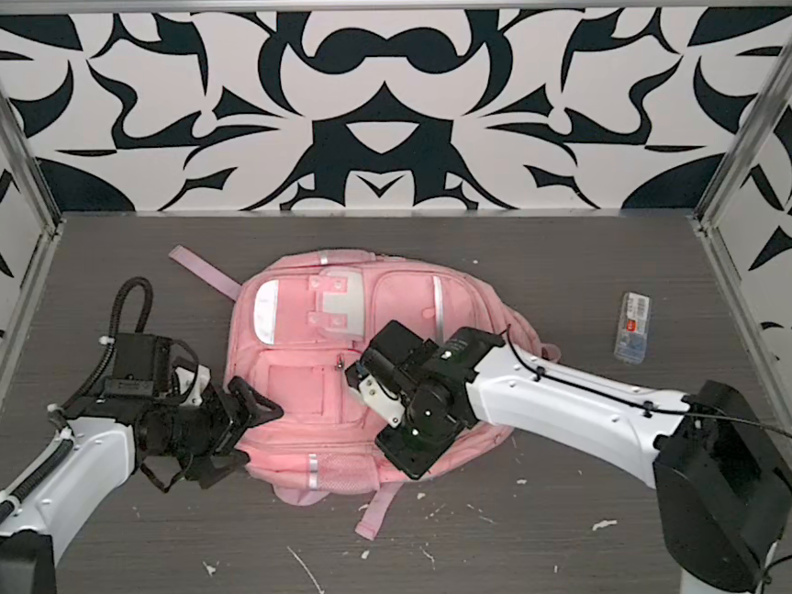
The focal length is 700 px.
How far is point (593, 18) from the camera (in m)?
1.01
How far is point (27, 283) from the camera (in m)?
1.22
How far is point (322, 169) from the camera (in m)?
1.22
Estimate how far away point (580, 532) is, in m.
0.88
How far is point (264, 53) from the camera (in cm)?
105.2
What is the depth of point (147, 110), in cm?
112.9
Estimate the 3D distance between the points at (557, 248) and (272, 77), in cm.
57.6
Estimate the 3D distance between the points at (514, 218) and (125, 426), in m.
0.85
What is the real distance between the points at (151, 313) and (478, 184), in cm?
66.7
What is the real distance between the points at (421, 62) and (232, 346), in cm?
51.6
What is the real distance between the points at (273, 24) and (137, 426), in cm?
63.8
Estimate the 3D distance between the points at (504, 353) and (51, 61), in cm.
82.8
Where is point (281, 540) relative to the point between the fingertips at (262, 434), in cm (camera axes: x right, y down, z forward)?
2.5, 13.2, -0.3
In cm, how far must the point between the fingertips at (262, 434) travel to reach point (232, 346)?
15.8
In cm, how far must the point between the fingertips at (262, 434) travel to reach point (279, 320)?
17.6
